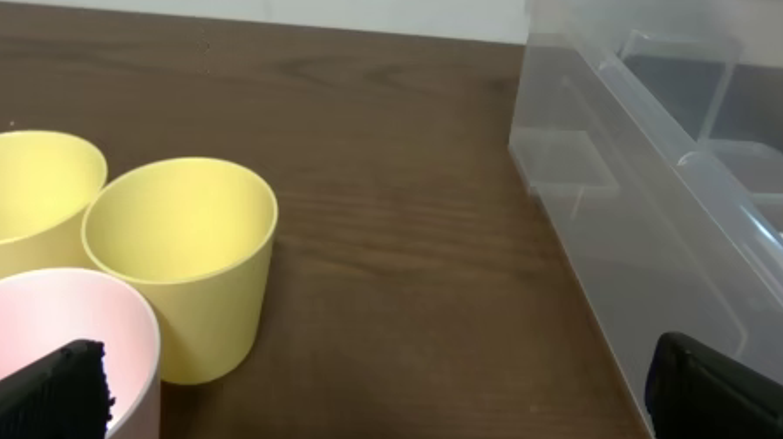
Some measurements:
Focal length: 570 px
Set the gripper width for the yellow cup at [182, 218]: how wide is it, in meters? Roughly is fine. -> Approximately 0.06m.
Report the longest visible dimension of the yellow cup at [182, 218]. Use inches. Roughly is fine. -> 4in, roughly.
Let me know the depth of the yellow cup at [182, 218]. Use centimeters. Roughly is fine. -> That's 27cm.
